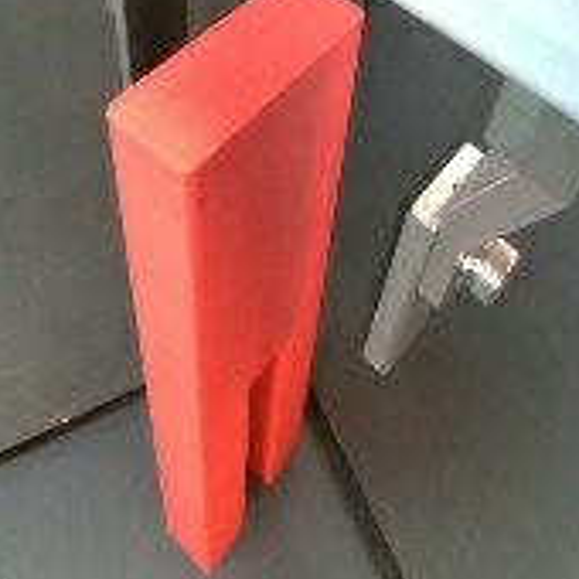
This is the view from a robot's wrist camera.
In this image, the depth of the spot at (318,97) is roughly 13.0cm.
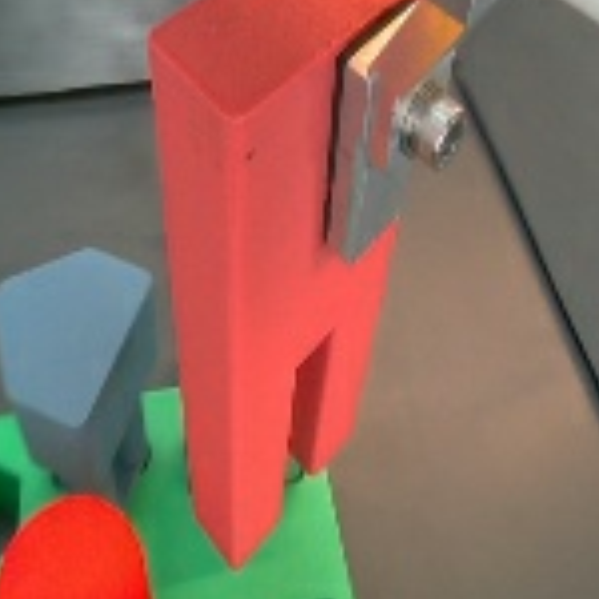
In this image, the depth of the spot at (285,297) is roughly 14.9cm.
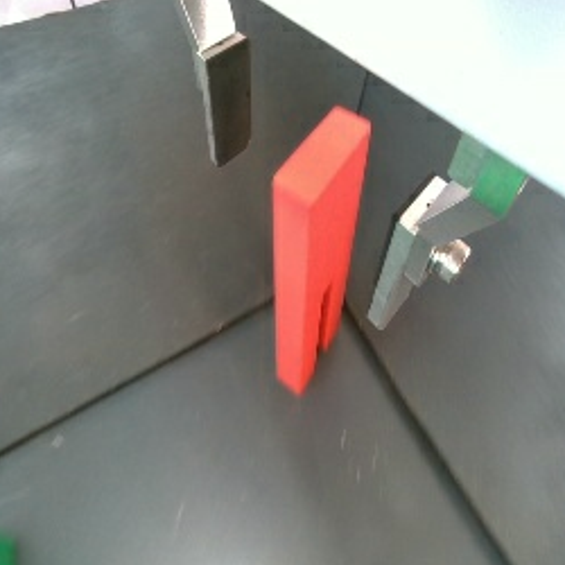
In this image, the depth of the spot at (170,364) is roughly 29.6cm.
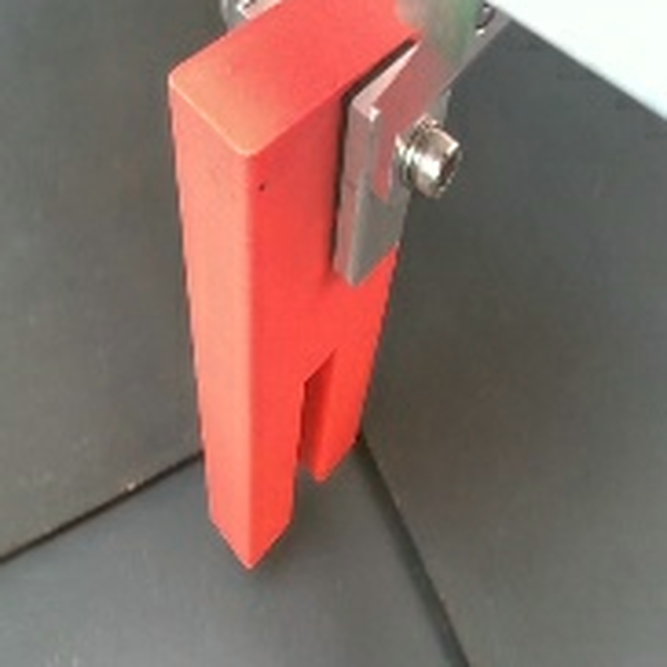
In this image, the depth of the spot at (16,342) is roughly 23.0cm.
